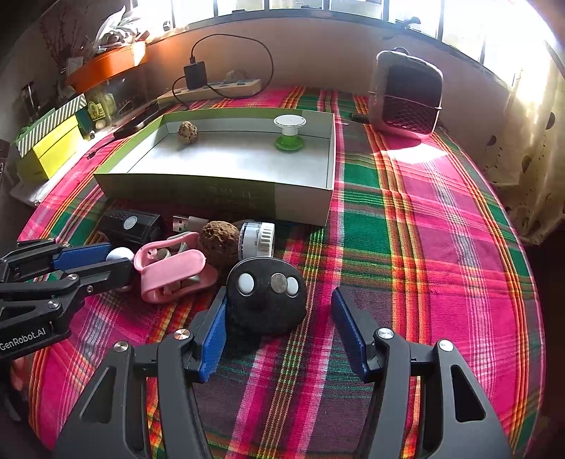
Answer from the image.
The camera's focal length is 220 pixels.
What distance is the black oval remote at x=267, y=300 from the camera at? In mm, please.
The distance between the lens and the black oval remote at x=267, y=300 is 108 millimetres.

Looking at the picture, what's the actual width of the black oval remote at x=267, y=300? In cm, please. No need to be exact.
The span of the black oval remote at x=267, y=300 from edge to edge is 4 centimetres.

